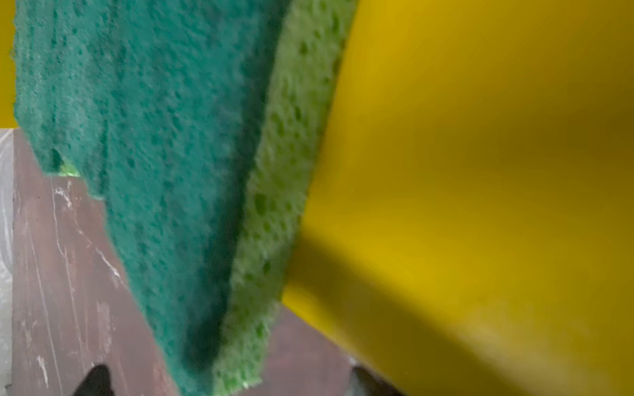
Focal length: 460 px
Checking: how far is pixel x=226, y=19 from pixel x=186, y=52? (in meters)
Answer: 0.014 m.
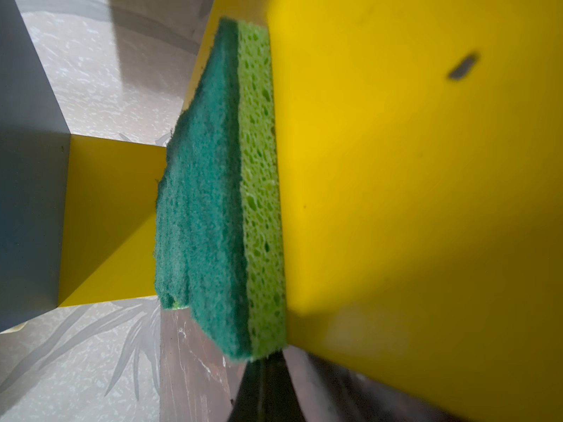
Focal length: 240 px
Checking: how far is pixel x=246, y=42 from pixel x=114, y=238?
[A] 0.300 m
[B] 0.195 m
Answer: A
